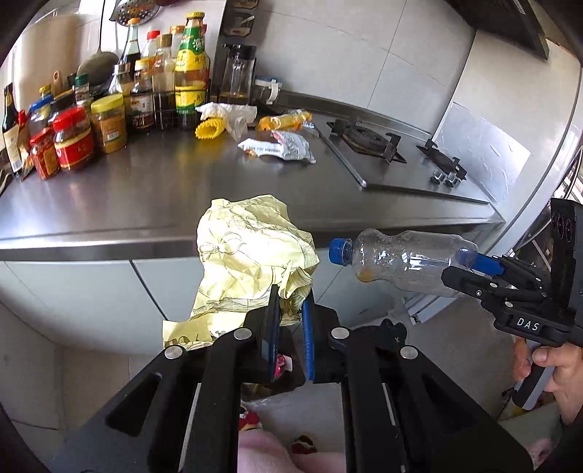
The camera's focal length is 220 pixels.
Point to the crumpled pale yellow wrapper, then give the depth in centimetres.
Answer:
column 248, row 255, 13.9 cm
